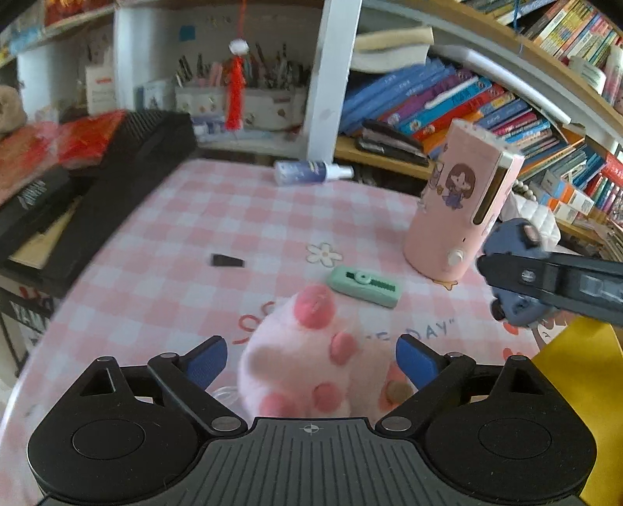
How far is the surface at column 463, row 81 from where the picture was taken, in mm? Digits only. 376
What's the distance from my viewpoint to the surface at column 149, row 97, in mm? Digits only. 471
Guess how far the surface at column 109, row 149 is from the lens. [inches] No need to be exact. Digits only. 13
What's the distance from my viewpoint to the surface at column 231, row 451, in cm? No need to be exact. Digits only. 5
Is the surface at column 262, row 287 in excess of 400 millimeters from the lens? No
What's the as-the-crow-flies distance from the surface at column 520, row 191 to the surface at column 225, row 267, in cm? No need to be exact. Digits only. 54
